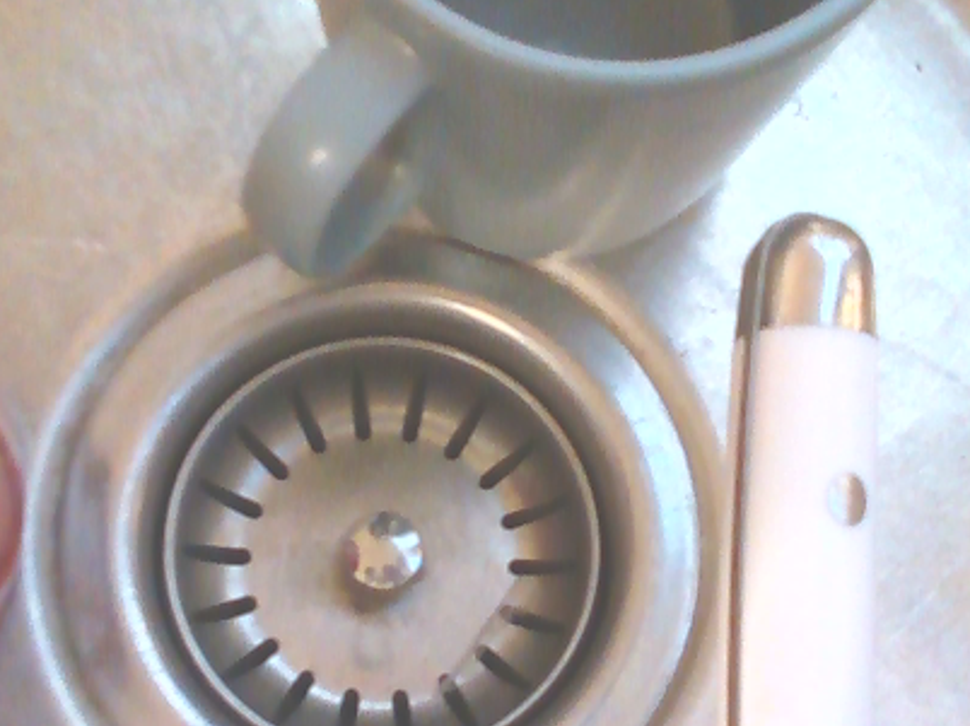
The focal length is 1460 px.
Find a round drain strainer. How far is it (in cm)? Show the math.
Pixel: (382, 551)
Edge pixels: (168, 522), (598, 583)
Size in pixels = √((598 − 168)² + (583 − 522)²) = 434 px
Real size ≈ 7.9 cm
Distance = focal length × real size / size in pixels = 1460 × 7.9 / 434 = 26.6 cm
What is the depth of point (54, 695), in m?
0.25
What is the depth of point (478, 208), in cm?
24.3
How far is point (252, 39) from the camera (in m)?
0.28
